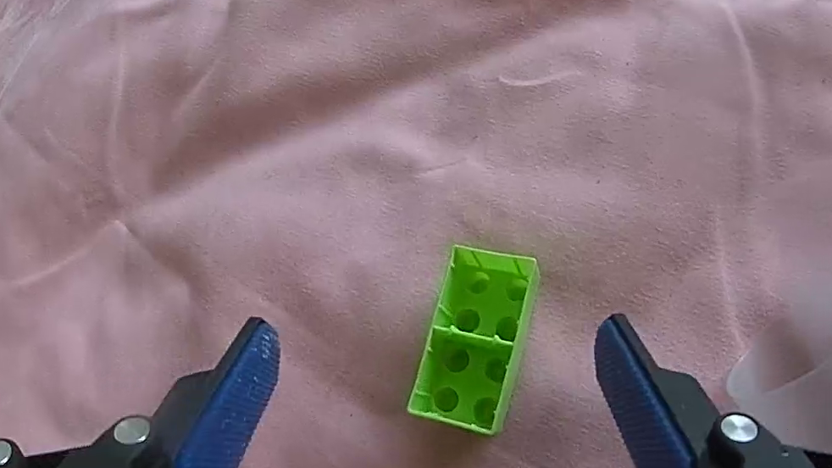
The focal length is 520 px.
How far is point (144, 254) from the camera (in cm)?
17.7
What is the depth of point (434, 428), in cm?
13.2
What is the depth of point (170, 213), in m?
0.18
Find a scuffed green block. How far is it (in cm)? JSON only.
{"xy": [479, 327], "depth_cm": 12.3}
